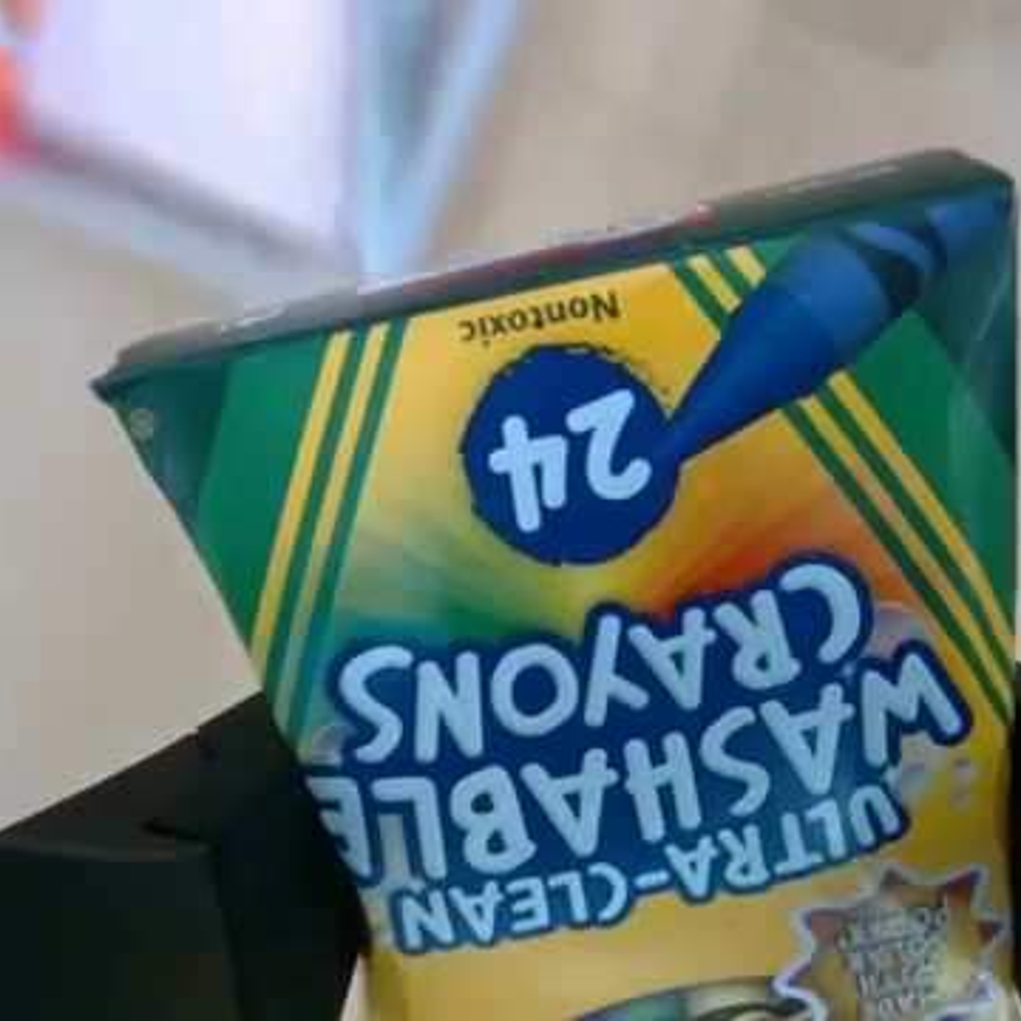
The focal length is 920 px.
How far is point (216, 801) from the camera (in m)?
0.064
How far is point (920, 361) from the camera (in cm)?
7.1
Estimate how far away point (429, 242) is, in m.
0.218
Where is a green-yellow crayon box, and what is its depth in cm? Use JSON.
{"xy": [588, 480], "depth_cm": 7.2}
